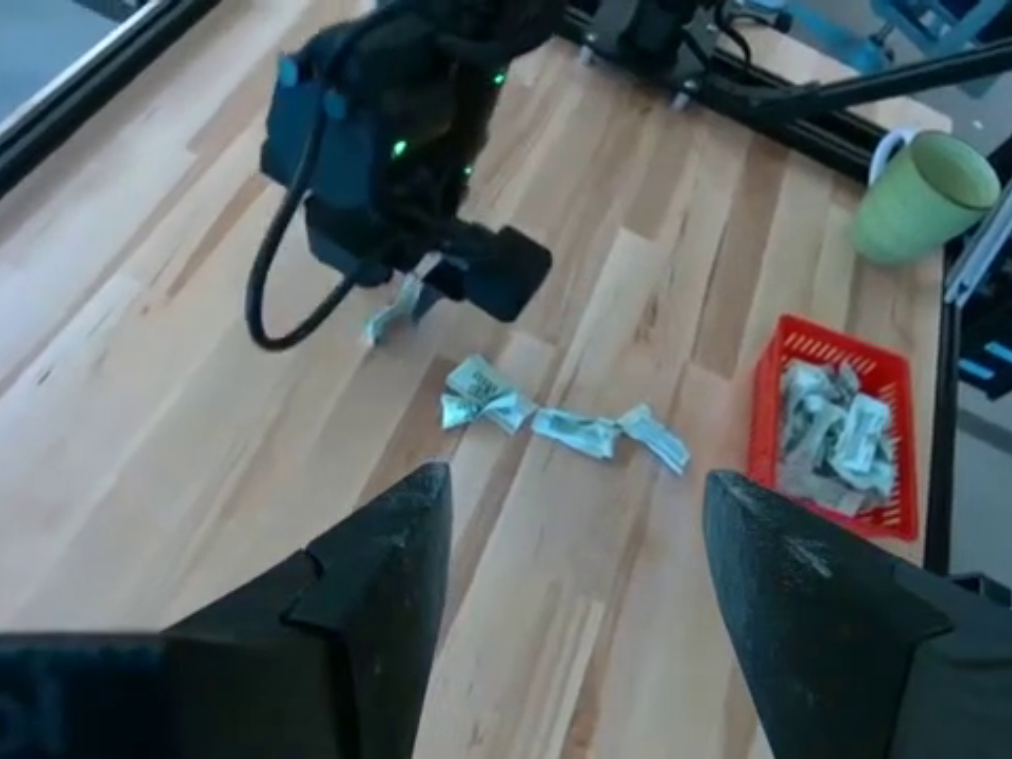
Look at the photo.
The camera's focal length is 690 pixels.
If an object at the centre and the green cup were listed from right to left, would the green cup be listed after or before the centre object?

Before.

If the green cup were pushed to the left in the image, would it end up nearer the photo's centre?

Yes.

